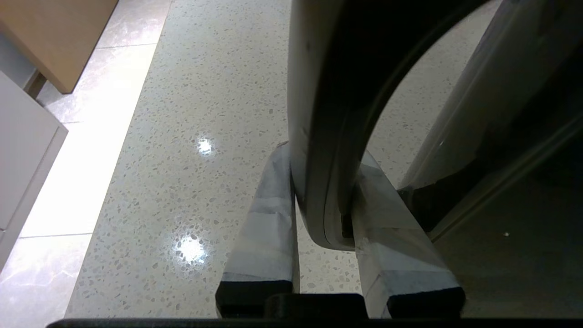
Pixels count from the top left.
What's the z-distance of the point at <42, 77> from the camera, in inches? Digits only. 61.1
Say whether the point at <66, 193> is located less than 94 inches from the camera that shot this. yes
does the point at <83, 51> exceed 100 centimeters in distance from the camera yes
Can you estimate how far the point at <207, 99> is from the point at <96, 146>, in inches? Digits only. 54.1
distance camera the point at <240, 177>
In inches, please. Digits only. 10.2
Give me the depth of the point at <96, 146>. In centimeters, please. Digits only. 141.0
